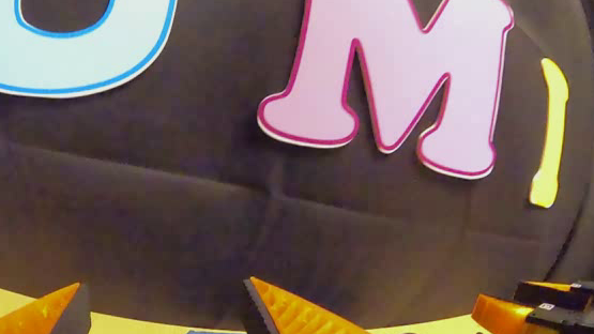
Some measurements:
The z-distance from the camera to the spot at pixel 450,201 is 47 cm.
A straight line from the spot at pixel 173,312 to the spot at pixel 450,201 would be 42 cm long.
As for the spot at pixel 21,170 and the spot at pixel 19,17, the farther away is the spot at pixel 21,170.
